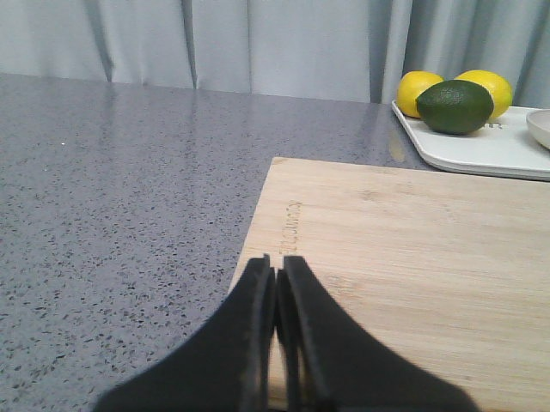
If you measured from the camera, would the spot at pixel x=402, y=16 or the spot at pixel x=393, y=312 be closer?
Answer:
The spot at pixel x=393, y=312
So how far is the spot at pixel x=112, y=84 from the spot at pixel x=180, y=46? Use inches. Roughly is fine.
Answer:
Roughly 5 in
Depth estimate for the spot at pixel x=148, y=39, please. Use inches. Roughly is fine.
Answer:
Roughly 25 in
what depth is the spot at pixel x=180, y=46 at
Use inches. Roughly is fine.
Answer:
Roughly 25 in
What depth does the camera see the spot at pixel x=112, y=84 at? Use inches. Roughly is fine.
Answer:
Roughly 27 in
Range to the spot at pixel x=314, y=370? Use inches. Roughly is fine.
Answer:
Roughly 3 in
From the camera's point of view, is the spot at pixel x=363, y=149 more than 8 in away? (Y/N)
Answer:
Y
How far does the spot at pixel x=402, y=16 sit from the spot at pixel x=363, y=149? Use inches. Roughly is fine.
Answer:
Roughly 11 in
